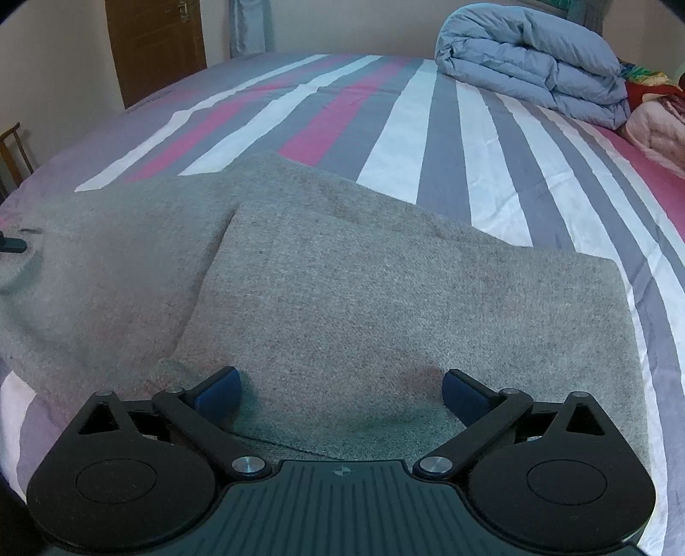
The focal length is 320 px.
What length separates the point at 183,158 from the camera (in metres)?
0.347

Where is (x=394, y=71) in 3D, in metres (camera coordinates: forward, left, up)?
(0.691, -0.140, 0.606)

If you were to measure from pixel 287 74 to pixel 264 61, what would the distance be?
1.279 ft

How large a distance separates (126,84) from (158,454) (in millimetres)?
2824

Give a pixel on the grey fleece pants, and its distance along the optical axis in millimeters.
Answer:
(342, 273), 194 millimeters

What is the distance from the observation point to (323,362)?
157 millimetres

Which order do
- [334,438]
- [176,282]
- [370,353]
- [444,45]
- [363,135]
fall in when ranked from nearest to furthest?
[334,438], [370,353], [176,282], [363,135], [444,45]

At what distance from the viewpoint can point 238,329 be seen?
0.555 ft

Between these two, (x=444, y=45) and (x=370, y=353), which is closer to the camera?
(x=370, y=353)

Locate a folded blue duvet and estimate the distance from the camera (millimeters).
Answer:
(535, 60), 533 millimeters

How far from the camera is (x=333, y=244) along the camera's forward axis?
0.675 feet

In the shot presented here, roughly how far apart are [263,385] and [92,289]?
171 mm

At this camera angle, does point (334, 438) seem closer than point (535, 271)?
Yes

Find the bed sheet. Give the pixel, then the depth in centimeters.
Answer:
[428, 128], 38.0 centimeters

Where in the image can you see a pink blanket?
(659, 128)

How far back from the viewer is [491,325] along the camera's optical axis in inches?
6.96

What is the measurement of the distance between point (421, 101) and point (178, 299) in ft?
1.694

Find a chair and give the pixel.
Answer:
[11,167]

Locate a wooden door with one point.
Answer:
[153,43]

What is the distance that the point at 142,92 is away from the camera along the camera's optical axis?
5.513 ft

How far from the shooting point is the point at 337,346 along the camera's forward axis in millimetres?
164

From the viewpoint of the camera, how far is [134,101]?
5.720ft

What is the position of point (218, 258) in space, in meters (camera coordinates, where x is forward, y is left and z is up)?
(0.198, 0.081, 0.026)
